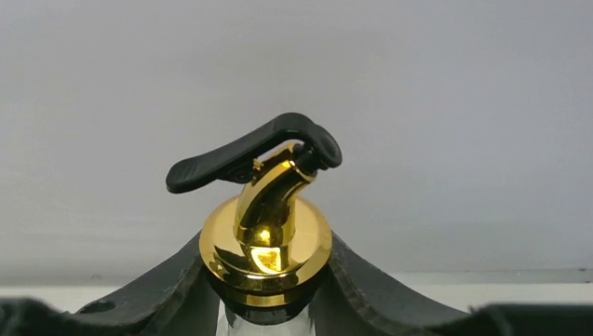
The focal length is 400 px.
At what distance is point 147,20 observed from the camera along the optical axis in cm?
29.8

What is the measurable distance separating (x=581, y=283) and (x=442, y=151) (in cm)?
33.7

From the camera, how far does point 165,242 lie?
0.535m

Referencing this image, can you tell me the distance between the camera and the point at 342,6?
0.294 meters

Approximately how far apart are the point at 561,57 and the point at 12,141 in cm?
50.2

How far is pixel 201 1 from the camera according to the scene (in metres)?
0.288

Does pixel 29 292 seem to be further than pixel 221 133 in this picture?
Yes

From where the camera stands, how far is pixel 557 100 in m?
0.361

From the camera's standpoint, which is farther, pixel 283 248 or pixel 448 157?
pixel 448 157

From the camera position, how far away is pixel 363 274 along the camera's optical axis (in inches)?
3.73

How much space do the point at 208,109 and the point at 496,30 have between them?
239mm

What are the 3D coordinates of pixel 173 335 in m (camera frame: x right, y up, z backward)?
(-0.022, -0.030, -0.068)

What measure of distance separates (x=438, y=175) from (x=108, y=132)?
33.9 cm

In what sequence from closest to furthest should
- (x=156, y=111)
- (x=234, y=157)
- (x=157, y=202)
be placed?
(x=234, y=157)
(x=156, y=111)
(x=157, y=202)

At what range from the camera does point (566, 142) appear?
1.312ft

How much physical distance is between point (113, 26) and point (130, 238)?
1.038 ft

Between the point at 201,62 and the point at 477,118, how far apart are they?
0.816ft

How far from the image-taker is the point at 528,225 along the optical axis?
504 millimetres

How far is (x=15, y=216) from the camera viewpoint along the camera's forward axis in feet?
1.607

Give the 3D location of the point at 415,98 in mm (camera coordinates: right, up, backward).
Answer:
(102, 60, -356)

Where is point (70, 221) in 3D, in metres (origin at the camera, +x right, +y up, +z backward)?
(-0.293, -0.068, -0.497)

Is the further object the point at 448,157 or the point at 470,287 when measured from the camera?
the point at 470,287

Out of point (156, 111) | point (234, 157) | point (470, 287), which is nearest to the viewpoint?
point (234, 157)
